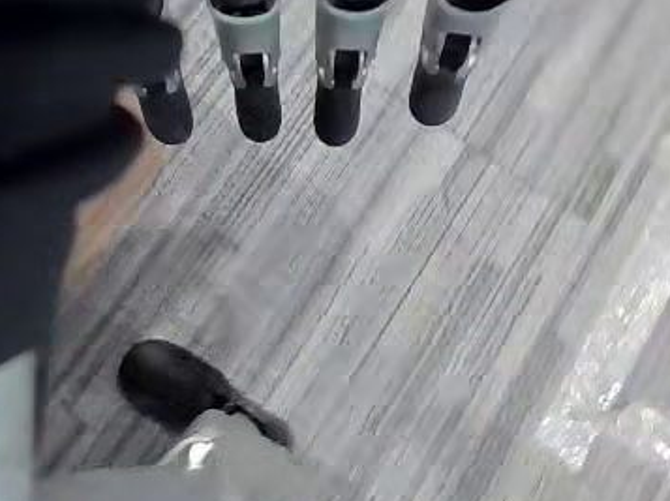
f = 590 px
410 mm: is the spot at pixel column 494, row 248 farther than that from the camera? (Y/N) Y
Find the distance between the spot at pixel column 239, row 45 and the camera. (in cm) That's 17.4 cm.
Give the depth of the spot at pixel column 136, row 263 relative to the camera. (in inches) Somewhere near 22.1 in.
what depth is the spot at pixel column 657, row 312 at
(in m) Around 0.677 m.
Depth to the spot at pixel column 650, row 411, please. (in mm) Close to 658 mm.
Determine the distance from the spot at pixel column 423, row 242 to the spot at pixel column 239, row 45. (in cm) That's roughly 47.4 cm.
